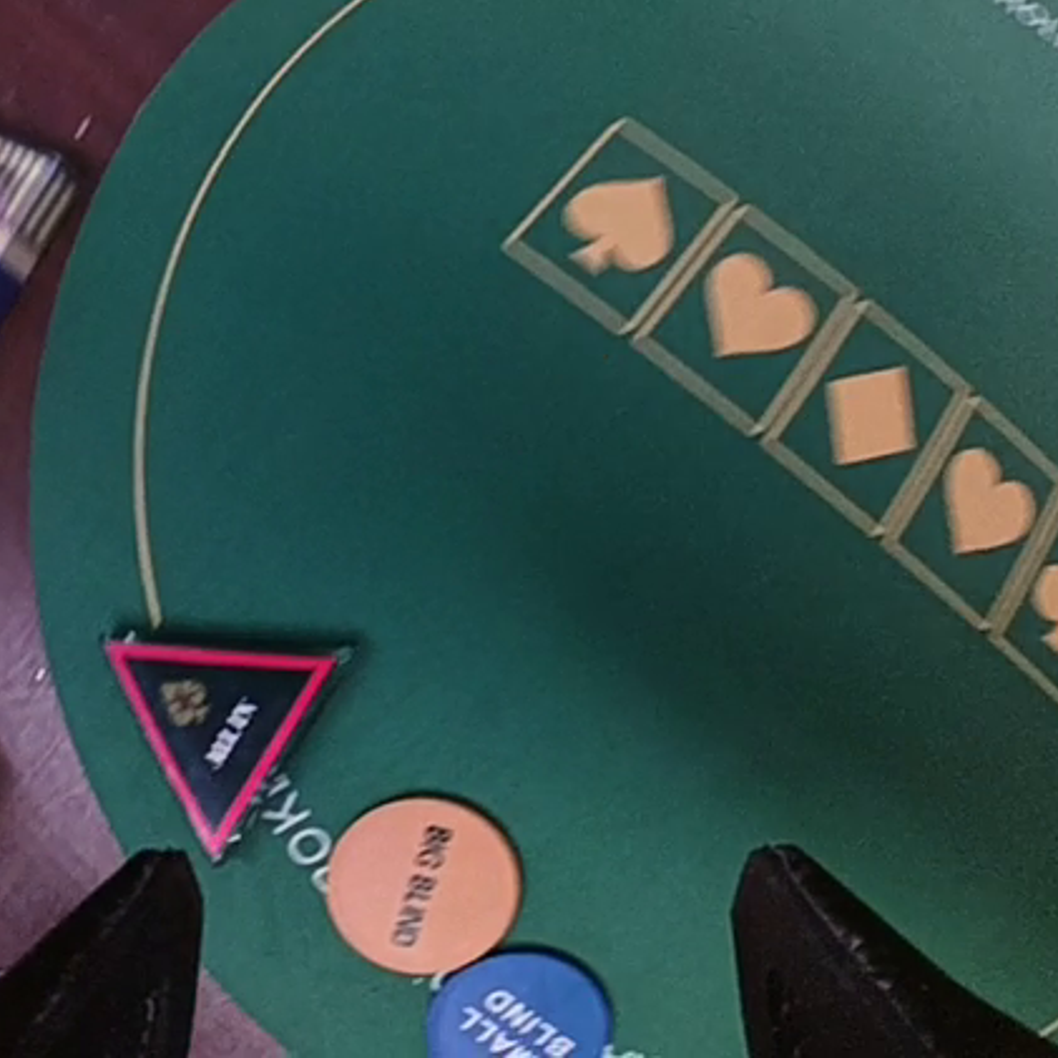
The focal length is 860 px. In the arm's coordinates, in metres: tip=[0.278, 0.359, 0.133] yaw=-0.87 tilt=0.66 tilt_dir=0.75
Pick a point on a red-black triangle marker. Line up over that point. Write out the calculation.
Red-black triangle marker: pixel (222, 712)
Going straight down, the gripper lands at: (485, 776)
Error right in the picture ~ -0.065 m
Error up in the picture ~ 0.017 m
Picture right, in the arm's axes = (cos(yaw), sin(yaw)) = (cos(-0.87), sin(-0.87)) = (0.645, -0.764)
Picture up, in the arm's axes = (-sin(yaw), cos(yaw)) = (0.764, 0.645)
Move = error right * picture right + error up * picture up = -0.065 * (0.645, -0.764) + 0.017 * (0.764, 0.645) = (-0.029, 0.061) m
New position = tip + move = (0.278, 0.359) + (-0.029, 0.061) = (0.249, 0.420) m
Length of the move = sqrt((-0.029)**2 + 0.061**2) = 0.068 m
Already lined up (within 0.02 m)? 0.068 >= 0.02, so no
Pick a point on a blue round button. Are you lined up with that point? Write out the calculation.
Blue round button: pixel (518, 1006)
Going straight down, the gripper lands at: (485, 776)
Error right in the picture ~ 0.008 m
Error up in the picture ~ -0.065 m
Picture right, in the arm's axes = (cos(yaw), sin(yaw)) = (cos(-0.87), sin(-0.87)) = (0.645, -0.764)
Picture up, in the arm's axes = (-sin(yaw), cos(yaw)) = (0.764, 0.645)
Move = error right * picture right + error up * picture up = 0.008 * (0.645, -0.764) + (-0.065) * (0.764, 0.645) = (-0.045, -0.048) m
New position = tip + move = (0.278, 0.359) + (-0.045, -0.048) = (0.233, 0.311) m
Length of the move = sqrt((-0.045)**2 + (-0.048)**2) = 0.066 m
Lined up (within 0.02 m)? 0.066 >= 0.02, so no
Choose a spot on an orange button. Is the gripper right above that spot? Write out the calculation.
Orange button: pixel (423, 893)
Going straight down, the gripper lands at: (485, 776)
Error right in the picture ~ -0.016 m
Error up in the picture ~ -0.031 m
Picture right, in the arm's axes = (cos(yaw), sin(yaw)) = (cos(-0.87), sin(-0.87)) = (0.645, -0.764)
Picture up, in the arm's axes = (-sin(yaw), cos(yaw)) = (0.764, 0.645)
Move = error right * picture right + error up * picture up = -0.016 * (0.645, -0.764) + (-0.031) * (0.764, 0.645) = (-0.034, -0.008) m
New position = tip + move = (0.278, 0.359) + (-0.034, -0.008) = (0.244, 0.351) m
Length of the move = sqrt((-0.034)**2 + (-0.008)**2) = 0.035 m
Lined up (within 0.02 m)? 0.035 >= 0.02, so no
